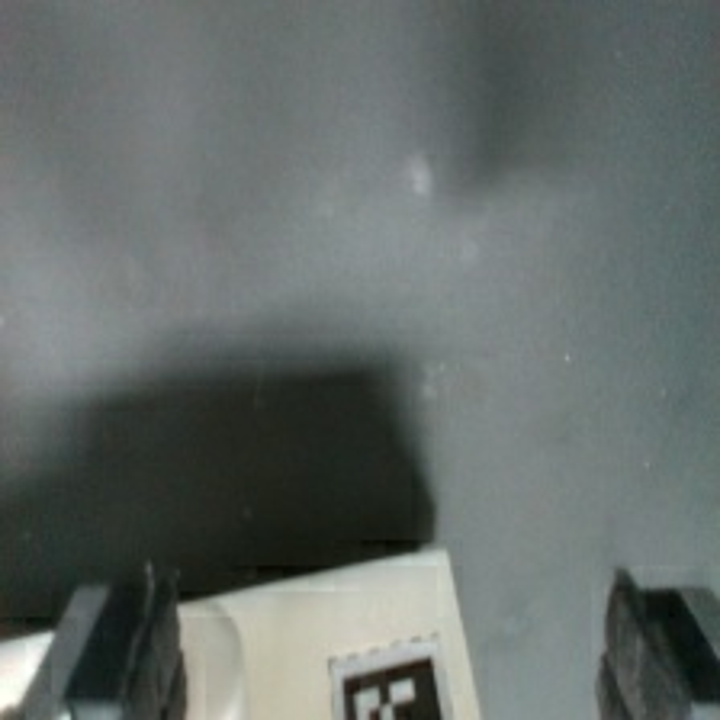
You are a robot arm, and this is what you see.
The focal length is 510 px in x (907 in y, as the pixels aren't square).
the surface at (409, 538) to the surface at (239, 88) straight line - 7.4 cm.
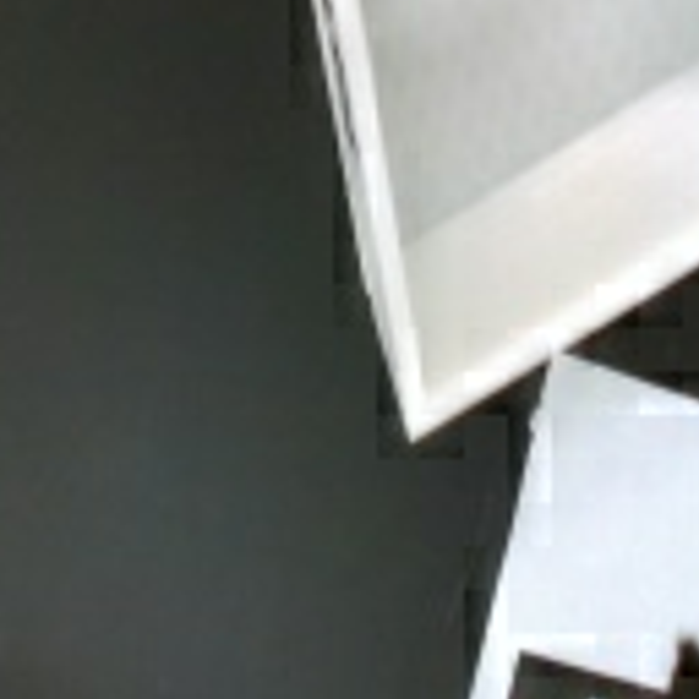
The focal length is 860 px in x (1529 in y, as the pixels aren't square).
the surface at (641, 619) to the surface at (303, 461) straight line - 10.4 cm.
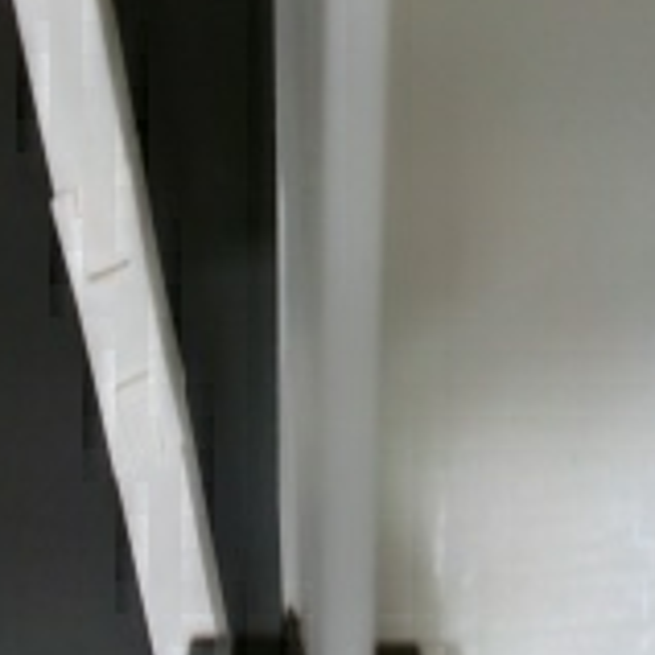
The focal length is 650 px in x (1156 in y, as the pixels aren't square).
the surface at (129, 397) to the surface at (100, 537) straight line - 5.5 cm.
